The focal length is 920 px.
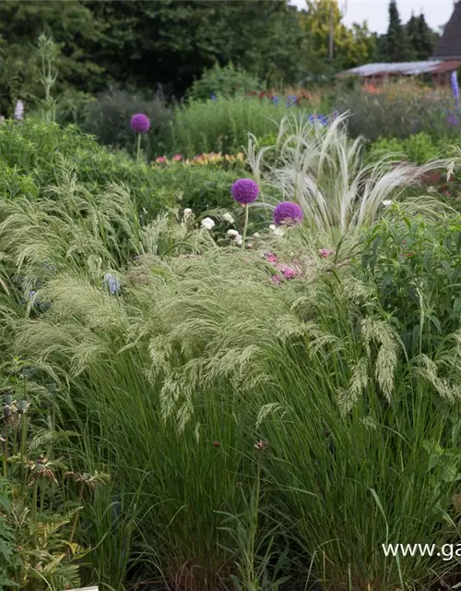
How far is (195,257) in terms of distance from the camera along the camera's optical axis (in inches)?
138

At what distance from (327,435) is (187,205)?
3.42 m

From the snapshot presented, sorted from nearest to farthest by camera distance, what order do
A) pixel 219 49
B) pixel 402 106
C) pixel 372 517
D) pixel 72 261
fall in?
pixel 372 517 < pixel 72 261 < pixel 402 106 < pixel 219 49

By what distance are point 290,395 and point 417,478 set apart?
44cm

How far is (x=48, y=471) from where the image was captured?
8.43 ft

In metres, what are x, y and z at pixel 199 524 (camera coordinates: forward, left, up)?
(2.88, 0.10, -0.72)

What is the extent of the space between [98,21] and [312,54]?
18.1m

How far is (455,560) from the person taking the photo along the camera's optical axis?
282cm

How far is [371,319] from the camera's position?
2684 mm

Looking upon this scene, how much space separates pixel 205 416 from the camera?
117 inches

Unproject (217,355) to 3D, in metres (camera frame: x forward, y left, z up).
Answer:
(2.66, 0.04, -0.17)

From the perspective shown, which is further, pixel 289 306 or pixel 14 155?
pixel 14 155

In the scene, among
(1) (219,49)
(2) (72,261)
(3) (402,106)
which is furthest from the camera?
(1) (219,49)

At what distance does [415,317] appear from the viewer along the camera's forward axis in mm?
2934

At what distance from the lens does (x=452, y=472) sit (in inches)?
104

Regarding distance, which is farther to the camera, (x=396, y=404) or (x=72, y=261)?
(x=72, y=261)

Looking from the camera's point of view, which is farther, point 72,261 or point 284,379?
point 72,261

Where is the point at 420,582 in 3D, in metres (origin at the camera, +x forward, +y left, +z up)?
(2.86, -0.59, -0.89)

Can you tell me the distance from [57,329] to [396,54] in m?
65.0

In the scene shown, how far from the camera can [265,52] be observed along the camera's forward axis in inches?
931

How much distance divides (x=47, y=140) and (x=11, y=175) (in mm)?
947

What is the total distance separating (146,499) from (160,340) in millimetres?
545

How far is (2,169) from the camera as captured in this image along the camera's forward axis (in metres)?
4.67
